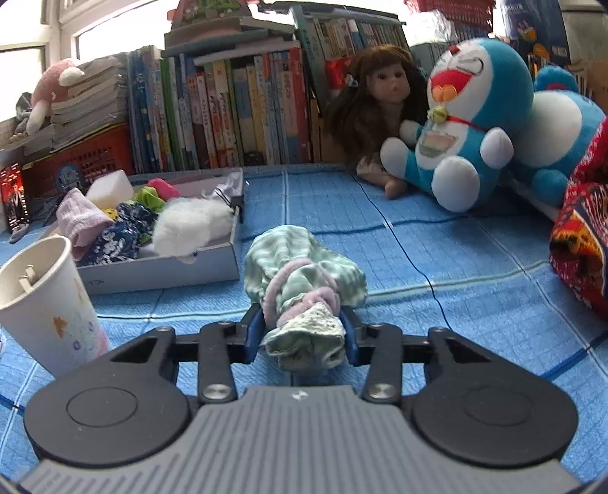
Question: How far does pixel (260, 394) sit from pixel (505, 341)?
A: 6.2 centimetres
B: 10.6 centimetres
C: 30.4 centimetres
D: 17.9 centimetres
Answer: D

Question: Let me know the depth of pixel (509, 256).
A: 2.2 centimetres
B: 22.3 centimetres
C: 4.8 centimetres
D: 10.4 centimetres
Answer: B

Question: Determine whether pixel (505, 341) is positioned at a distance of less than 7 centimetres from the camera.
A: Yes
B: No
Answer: B

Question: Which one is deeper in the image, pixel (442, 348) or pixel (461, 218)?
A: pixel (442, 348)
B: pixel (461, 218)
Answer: B

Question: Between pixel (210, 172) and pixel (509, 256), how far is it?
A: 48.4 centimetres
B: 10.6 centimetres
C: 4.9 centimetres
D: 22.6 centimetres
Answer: A

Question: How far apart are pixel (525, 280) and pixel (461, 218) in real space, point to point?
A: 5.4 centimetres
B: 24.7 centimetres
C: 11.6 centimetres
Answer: C

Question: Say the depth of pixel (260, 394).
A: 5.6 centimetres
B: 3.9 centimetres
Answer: A

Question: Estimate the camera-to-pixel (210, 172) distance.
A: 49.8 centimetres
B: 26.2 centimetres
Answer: A

